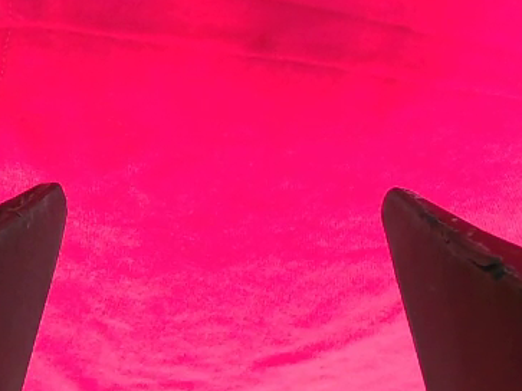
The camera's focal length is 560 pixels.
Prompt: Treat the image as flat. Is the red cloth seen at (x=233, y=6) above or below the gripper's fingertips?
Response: The red cloth seen at (x=233, y=6) appears above the gripper's fingertips in the image.

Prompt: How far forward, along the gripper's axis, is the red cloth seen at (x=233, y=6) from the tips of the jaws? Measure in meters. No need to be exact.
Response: The red cloth seen at (x=233, y=6): 0.03 meters.

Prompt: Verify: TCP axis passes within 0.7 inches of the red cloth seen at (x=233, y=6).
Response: No

